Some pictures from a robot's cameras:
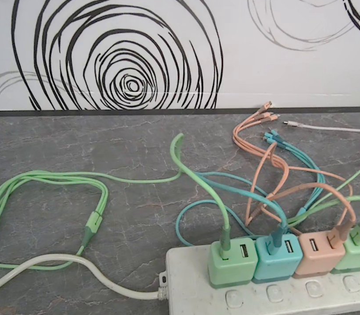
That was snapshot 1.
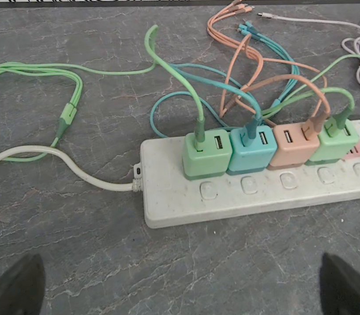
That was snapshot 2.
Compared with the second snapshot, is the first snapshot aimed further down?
no

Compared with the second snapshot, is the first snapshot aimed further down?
no

